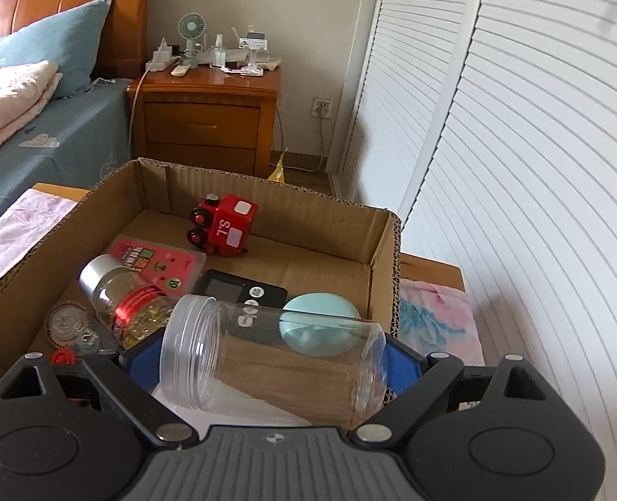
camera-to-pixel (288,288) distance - 28.1 centimeters.
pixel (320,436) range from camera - 5.6 centimeters.
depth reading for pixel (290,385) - 11.3 centimeters.
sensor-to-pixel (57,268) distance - 21.2 centimeters.
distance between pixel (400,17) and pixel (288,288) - 96.6 centimeters.
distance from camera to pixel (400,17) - 82.5 centimeters.
